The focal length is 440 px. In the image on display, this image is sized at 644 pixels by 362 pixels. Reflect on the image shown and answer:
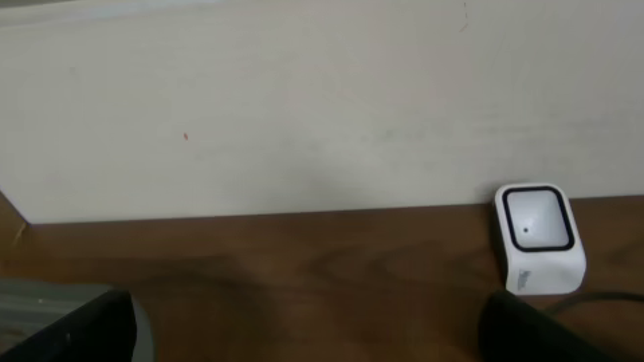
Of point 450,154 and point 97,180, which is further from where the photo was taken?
point 97,180

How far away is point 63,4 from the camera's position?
467 mm

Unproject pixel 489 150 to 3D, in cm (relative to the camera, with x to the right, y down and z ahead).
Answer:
(22.8, -4.2, 60.5)

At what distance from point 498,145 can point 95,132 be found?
0.556 meters

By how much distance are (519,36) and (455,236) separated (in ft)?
0.946

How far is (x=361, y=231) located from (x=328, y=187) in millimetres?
84

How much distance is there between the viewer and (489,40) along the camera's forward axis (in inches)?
19.22

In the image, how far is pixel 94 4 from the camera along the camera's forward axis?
46.7 centimetres

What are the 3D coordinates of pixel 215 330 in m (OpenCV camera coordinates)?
(-0.141, 0.197, 0.579)

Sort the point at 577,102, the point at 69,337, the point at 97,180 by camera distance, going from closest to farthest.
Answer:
the point at 69,337
the point at 577,102
the point at 97,180

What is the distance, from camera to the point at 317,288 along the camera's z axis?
60.6 cm

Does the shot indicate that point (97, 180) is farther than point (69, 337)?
Yes

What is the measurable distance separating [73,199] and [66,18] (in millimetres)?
328

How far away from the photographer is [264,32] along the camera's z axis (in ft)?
1.590

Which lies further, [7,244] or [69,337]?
[7,244]

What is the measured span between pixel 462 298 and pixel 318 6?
1.318 ft

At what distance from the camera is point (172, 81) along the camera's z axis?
20.92 inches

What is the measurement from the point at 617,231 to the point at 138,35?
0.678m

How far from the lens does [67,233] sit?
0.722 meters

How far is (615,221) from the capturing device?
2.070 ft

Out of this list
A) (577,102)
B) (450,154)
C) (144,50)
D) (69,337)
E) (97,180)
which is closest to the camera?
(69,337)

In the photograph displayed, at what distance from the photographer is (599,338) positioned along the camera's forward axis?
52.5 centimetres

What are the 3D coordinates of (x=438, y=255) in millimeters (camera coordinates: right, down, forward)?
(162, 103, 623)
